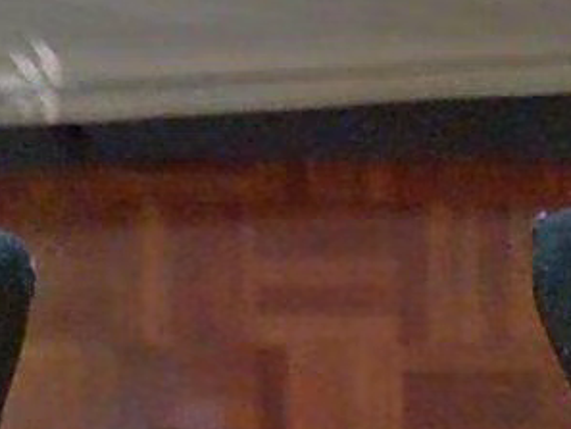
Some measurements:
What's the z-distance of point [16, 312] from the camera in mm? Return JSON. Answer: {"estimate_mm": 96}
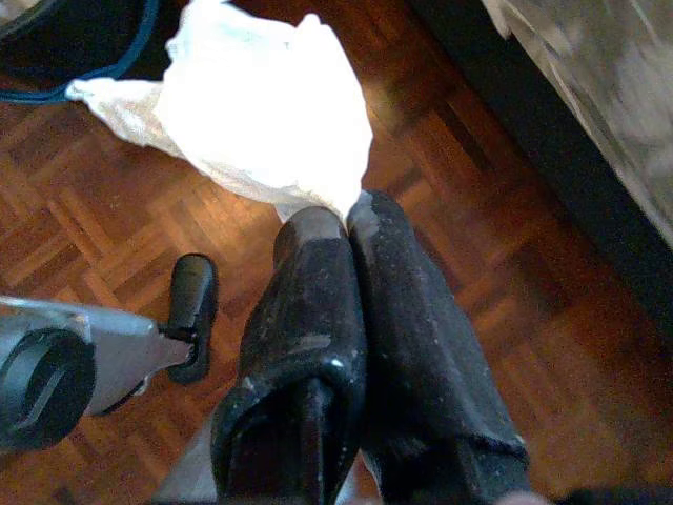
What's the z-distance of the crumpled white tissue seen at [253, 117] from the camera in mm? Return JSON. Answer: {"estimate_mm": 94}
